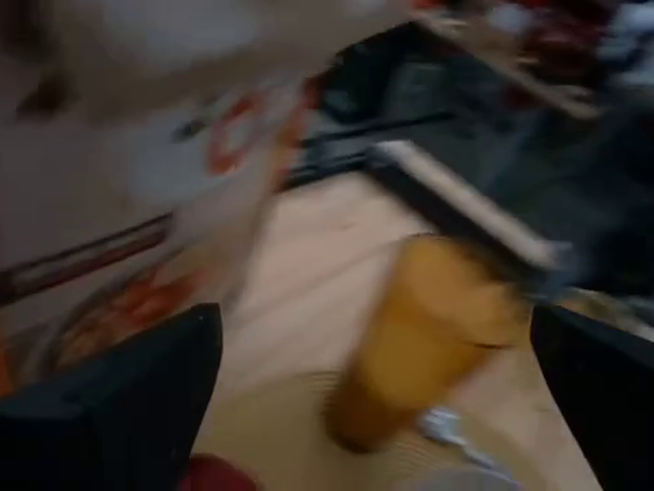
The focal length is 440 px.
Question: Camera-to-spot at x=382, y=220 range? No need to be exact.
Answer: Approx. 59 centimeters

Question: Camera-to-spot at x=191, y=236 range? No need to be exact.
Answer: Approx. 21 centimeters

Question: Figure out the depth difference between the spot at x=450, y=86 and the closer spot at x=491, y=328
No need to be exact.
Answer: Approx. 342 centimeters

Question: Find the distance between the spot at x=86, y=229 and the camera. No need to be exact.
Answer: Approx. 16 centimeters

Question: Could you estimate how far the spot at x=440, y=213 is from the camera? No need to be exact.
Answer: Approx. 65 centimeters

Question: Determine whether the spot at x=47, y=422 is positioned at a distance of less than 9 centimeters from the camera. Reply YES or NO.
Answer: YES

